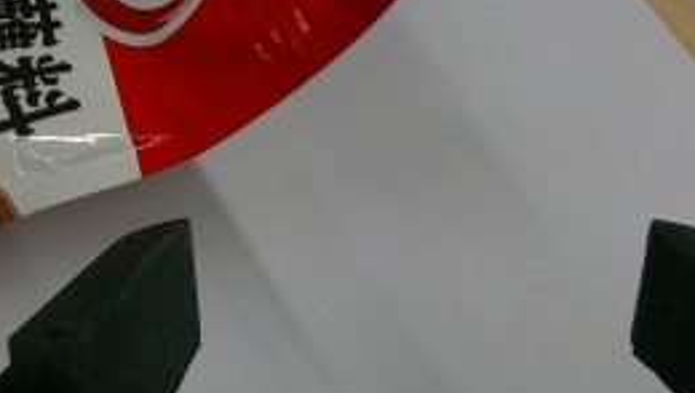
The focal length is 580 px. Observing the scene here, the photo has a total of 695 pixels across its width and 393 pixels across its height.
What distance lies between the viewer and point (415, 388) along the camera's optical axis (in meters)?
0.21

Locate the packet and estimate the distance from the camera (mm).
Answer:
[81,25], 186 mm

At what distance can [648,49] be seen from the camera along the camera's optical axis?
344mm

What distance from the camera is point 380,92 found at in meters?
0.27

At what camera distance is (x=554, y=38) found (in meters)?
0.33

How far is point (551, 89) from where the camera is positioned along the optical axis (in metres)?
0.31

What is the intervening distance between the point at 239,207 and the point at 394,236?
0.06 m

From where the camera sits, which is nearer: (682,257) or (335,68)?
(682,257)

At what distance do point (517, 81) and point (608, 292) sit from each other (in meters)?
0.12

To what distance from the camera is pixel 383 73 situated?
0.28 metres

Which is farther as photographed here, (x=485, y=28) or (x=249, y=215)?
(x=485, y=28)

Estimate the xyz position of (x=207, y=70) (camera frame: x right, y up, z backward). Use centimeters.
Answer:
(-4.0, 3.6, -16.8)

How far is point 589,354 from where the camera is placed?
24.3 centimetres

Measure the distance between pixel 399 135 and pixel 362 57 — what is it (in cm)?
4.4

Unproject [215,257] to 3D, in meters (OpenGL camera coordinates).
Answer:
(-0.049, -0.023, -0.216)

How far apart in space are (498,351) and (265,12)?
0.16 meters

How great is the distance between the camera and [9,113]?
180mm

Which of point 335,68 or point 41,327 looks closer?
point 41,327
